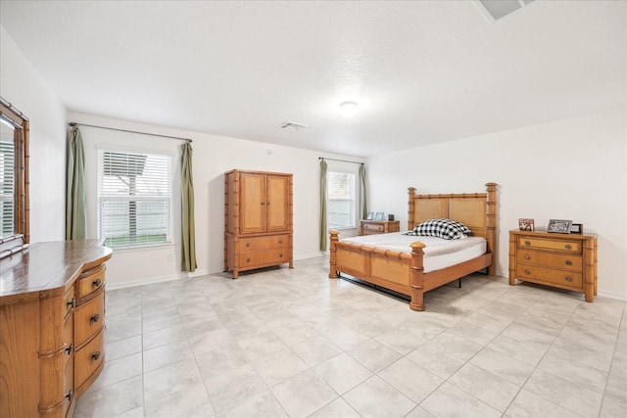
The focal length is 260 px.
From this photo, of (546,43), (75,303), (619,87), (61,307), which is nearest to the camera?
(61,307)

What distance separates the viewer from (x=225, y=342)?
89.4 inches

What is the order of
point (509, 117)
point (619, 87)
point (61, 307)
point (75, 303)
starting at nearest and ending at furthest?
point (61, 307) → point (75, 303) → point (619, 87) → point (509, 117)

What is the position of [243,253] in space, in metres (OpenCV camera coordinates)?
(-1.15, 0.72, 4.27)

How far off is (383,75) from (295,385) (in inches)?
103

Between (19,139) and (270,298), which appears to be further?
(270,298)

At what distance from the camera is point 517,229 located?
4.02 meters

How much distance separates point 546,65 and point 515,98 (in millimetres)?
768

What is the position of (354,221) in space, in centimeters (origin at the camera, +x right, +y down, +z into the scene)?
(102, 32, 657)

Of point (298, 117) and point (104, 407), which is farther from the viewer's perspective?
point (298, 117)

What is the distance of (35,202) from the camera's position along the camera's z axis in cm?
232

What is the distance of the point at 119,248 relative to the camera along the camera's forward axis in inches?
145

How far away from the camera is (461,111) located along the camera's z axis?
3361mm

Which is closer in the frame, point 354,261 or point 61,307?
point 61,307

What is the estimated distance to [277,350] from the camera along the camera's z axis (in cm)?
214

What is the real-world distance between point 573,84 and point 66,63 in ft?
15.5

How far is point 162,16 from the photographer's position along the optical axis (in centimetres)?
167

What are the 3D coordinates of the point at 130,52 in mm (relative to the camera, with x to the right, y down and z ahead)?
(-1444, -1239, 2059)

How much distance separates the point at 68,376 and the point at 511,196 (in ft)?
17.8

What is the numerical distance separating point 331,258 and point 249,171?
1.96 metres

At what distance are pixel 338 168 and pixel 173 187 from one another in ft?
11.7

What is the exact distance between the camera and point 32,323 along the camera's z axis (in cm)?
110

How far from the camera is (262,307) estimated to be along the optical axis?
301 cm
